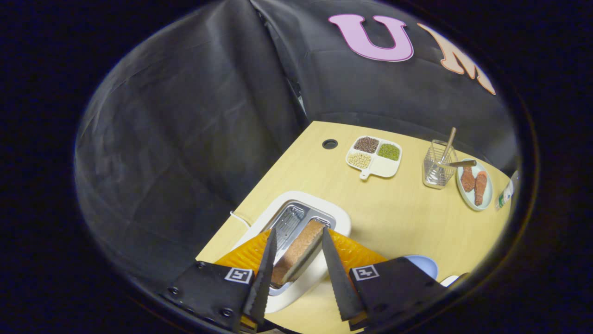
- more remote of pixel <397, 205> and pixel <363, 72>: Pixel <363, 72>
- depth excess of pixel <420, 119> over pixel <268, 245>: 337 mm
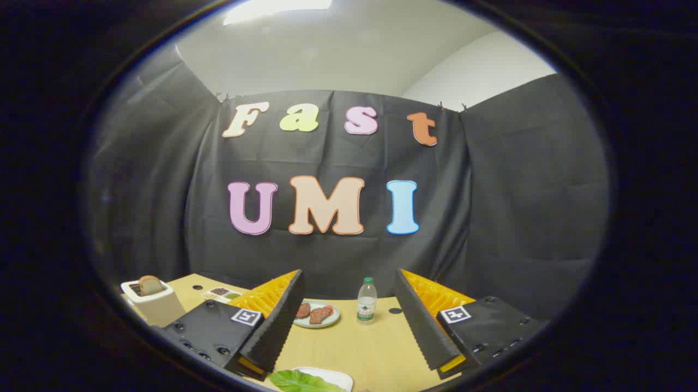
- more remote of pixel <361, 81> and pixel <291, 147>: Pixel <361, 81>
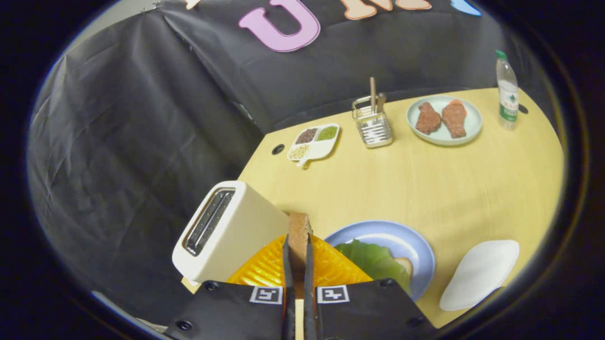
- more remote of pixel <366, 240> and pixel <315, 164>: Pixel <315, 164>
